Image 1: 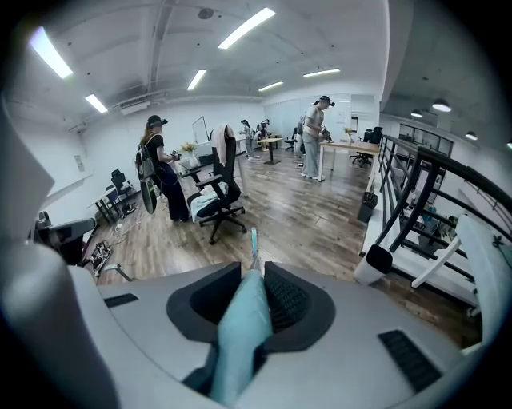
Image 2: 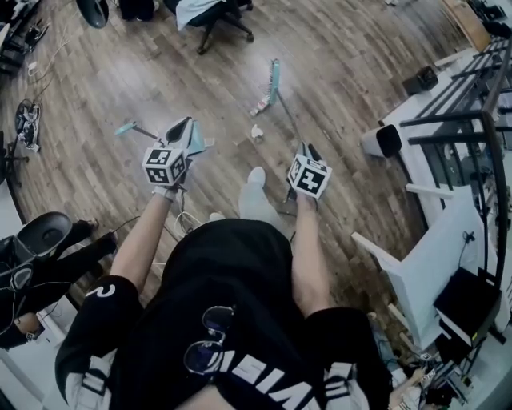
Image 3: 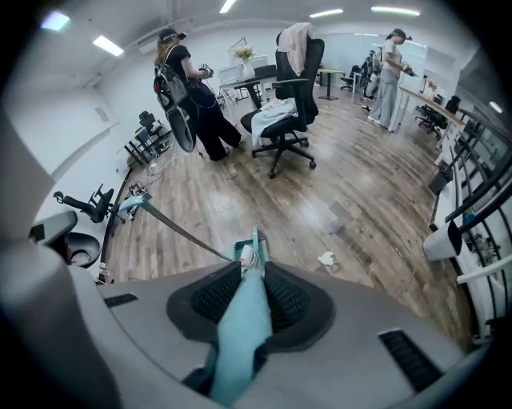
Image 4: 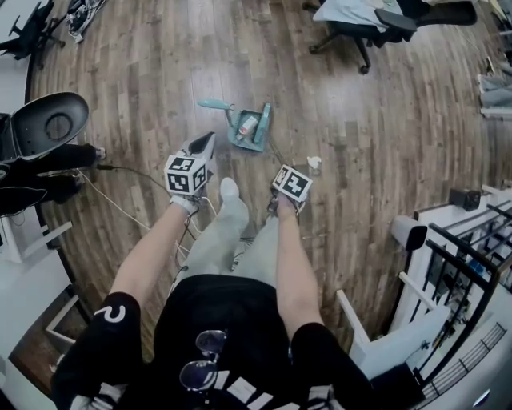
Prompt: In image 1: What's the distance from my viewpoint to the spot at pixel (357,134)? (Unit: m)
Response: The camera is 3.54 m from the spot at pixel (357,134).

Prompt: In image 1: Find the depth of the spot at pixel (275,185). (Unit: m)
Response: That's 2.34 m.

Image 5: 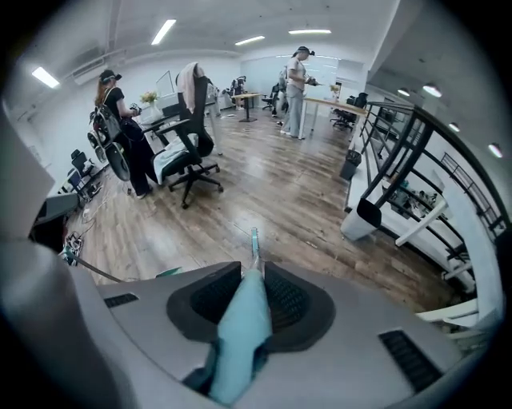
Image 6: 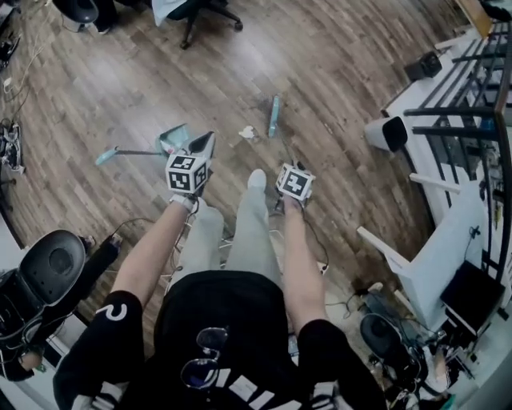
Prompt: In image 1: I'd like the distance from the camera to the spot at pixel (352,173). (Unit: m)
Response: The depth is 2.46 m.

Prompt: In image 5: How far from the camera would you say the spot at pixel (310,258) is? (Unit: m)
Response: About 0.76 m.

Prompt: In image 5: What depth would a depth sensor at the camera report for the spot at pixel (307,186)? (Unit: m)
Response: It's 1.23 m away.

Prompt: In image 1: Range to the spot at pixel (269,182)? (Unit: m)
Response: I'd estimate 2.49 m.

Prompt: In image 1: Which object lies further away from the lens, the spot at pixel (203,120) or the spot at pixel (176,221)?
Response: The more distant is the spot at pixel (203,120).

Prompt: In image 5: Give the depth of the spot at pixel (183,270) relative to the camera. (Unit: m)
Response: That's 0.74 m.

